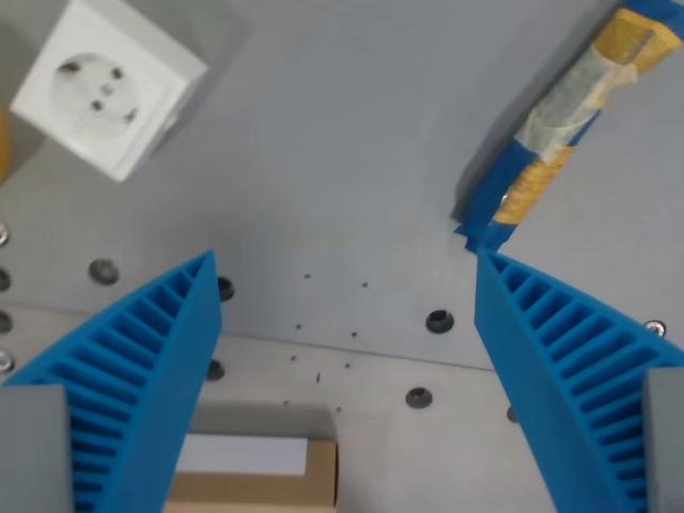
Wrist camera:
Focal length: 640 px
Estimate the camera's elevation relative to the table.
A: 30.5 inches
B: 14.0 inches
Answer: B: 14.0 inches
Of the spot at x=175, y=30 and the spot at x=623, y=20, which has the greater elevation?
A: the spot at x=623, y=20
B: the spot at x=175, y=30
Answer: A: the spot at x=623, y=20
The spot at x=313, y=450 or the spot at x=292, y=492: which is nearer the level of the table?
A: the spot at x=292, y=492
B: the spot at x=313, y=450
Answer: B: the spot at x=313, y=450
